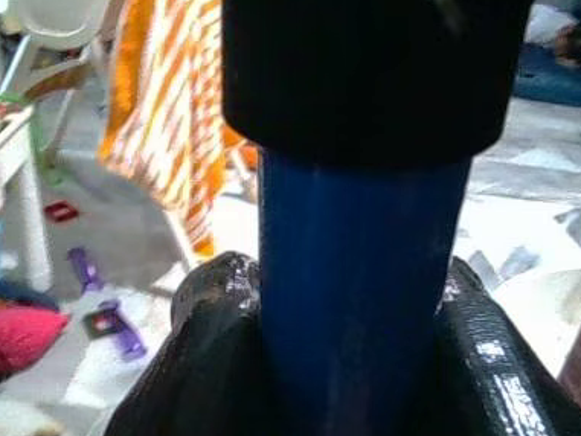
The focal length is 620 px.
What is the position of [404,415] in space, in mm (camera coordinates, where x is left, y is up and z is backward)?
(-13, -23, -71)

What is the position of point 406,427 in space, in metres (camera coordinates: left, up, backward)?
(-0.014, -0.025, -0.072)

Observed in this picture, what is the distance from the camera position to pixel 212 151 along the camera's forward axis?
1.417 metres

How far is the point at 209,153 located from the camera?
1.413 meters

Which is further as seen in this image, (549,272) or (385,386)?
(549,272)

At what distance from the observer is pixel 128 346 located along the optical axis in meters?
1.234

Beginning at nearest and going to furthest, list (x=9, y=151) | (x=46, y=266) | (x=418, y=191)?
(x=418, y=191)
(x=9, y=151)
(x=46, y=266)

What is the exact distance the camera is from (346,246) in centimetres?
5.8

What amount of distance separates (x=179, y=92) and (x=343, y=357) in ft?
4.163

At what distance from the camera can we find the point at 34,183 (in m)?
1.248

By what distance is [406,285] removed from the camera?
0.060 m

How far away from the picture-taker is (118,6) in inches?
46.86

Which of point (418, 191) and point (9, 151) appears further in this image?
point (9, 151)

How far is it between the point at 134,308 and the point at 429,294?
52.88 inches

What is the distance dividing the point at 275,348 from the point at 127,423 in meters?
0.018

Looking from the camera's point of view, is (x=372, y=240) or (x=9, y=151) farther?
(x=9, y=151)

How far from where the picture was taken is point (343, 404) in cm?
6.7

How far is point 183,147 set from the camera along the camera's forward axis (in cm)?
132.4

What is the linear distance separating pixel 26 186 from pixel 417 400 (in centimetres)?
127.0

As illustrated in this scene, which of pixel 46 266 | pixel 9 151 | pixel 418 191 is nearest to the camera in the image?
pixel 418 191

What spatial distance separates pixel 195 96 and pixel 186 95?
34 millimetres

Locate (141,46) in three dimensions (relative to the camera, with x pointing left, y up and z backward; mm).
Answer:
(286, 326, -1194)
